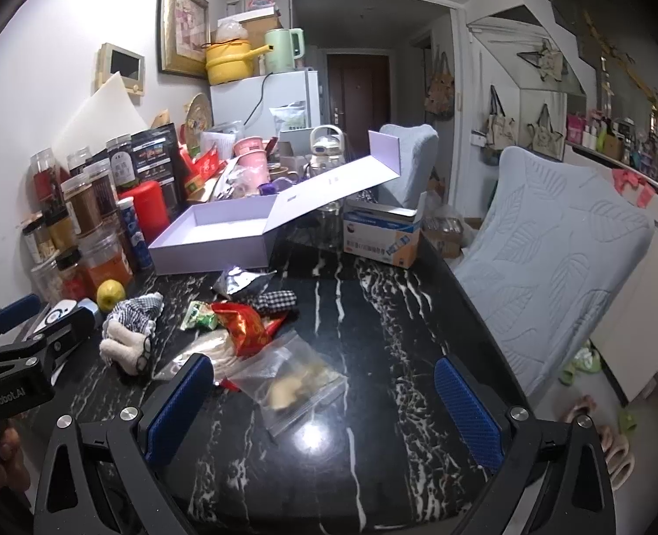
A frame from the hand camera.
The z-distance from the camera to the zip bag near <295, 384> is 8.9 inches.
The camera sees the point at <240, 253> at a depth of 16.4 inches.
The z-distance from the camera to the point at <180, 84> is 32.6 inches.
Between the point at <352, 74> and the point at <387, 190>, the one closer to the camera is the point at <387, 190>.
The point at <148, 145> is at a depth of 18.6 inches.
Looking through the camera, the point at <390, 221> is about 15.3 inches away.
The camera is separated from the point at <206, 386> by 3.8 inches.
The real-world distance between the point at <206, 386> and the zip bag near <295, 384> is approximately 5.6 inches.
